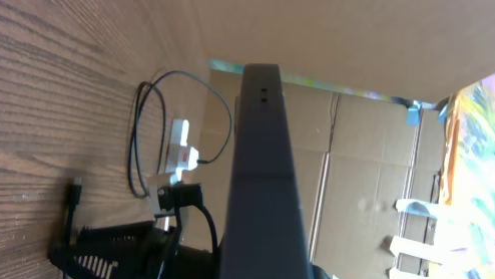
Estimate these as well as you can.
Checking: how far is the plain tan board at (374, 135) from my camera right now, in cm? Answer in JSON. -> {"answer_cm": 114.0}
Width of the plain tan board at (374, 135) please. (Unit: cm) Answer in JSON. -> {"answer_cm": 28.7}
